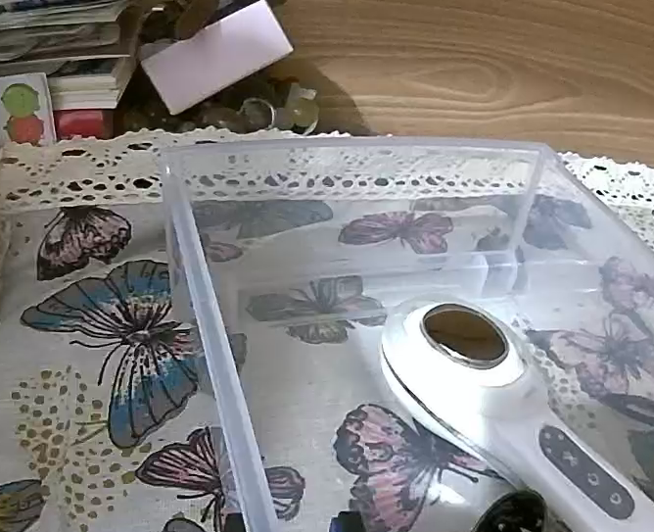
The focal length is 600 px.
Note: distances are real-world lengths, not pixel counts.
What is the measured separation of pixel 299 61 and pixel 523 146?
184mm

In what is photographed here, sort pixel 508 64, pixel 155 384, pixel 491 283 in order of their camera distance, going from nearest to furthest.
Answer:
pixel 155 384 → pixel 491 283 → pixel 508 64

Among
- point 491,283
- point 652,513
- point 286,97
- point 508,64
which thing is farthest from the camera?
point 508,64

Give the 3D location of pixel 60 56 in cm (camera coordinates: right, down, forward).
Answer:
(-11.4, -9.7, 23.7)

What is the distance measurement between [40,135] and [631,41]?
417 mm

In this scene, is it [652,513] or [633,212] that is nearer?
[652,513]

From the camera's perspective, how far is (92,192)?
0.274m

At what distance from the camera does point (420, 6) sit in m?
0.373

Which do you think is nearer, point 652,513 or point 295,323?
point 652,513

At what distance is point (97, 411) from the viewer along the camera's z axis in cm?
20.4

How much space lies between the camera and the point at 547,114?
438mm

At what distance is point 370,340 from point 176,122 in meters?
0.151

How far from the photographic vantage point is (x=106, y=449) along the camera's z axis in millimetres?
191

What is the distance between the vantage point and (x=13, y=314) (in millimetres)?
239

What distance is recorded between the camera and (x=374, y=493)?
7.34 inches

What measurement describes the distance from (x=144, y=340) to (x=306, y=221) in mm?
80

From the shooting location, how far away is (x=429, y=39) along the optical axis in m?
0.389

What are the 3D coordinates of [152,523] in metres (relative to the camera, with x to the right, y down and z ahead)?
(-0.055, 0.079, 0.170)

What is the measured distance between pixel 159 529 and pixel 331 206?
137 millimetres

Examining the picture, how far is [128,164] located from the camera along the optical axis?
0.275 m

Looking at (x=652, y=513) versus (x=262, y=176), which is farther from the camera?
(x=262, y=176)

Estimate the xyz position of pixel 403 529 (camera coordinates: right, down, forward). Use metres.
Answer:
(0.025, 0.082, 0.176)

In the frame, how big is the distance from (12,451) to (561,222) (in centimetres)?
23.6
